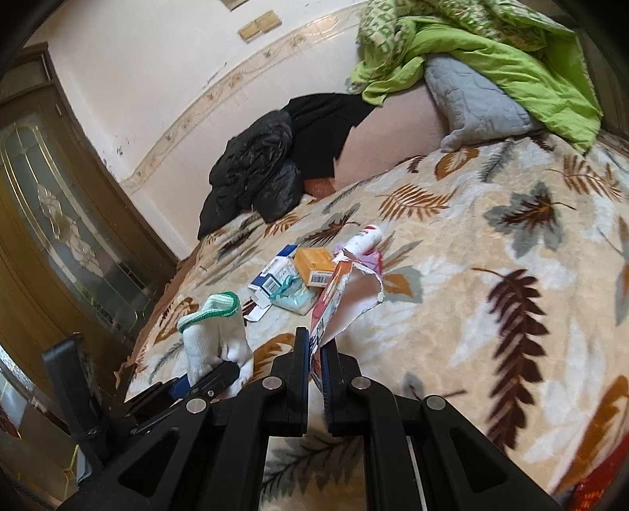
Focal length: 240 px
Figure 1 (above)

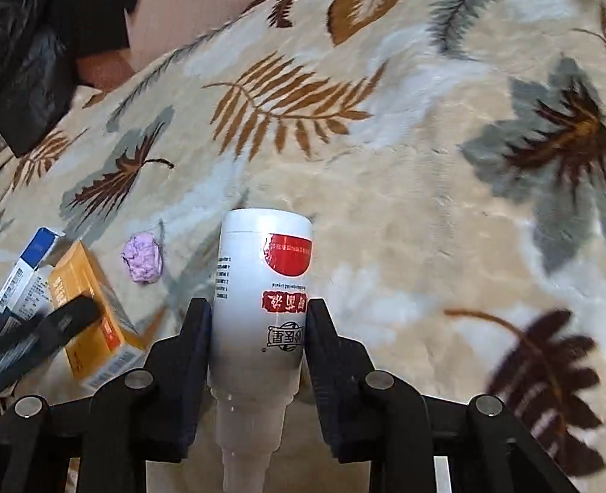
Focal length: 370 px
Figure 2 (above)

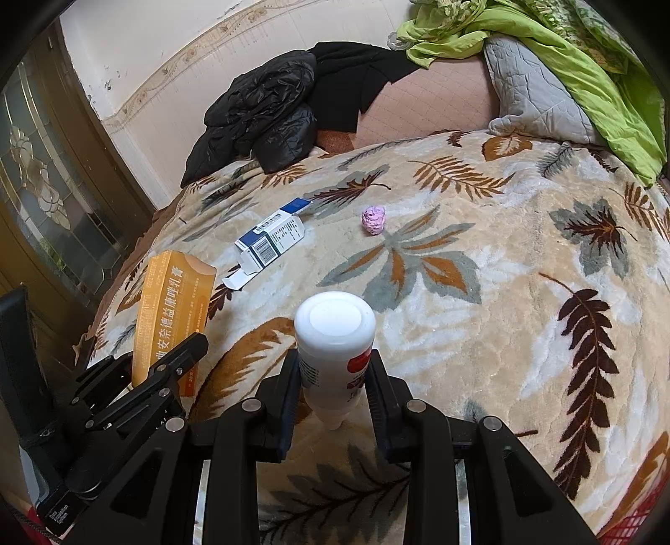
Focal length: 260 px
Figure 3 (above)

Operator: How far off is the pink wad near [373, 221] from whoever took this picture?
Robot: 27.3 cm
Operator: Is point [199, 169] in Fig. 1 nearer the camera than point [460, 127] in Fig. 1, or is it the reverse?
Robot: point [460, 127] in Fig. 1
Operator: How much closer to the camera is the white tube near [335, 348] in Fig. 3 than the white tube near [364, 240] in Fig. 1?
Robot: 24.9 cm
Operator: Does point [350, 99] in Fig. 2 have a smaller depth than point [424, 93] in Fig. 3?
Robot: yes
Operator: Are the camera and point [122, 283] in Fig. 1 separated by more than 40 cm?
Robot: yes
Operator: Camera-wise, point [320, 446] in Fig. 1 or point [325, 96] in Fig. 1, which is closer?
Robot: point [320, 446] in Fig. 1
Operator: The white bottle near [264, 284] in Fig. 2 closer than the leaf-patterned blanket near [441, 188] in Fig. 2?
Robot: yes
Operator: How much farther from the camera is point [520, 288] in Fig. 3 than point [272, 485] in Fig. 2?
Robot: 2.6 cm
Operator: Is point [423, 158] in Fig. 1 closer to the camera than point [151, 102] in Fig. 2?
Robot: no
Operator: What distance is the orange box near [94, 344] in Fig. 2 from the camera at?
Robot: 19.3 cm
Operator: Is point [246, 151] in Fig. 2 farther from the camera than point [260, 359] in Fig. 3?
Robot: yes
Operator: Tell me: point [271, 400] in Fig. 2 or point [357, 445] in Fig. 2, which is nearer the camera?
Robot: point [357, 445] in Fig. 2
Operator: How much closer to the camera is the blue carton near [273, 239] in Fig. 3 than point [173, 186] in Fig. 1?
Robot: 75.7 cm
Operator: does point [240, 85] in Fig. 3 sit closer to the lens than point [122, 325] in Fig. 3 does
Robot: no
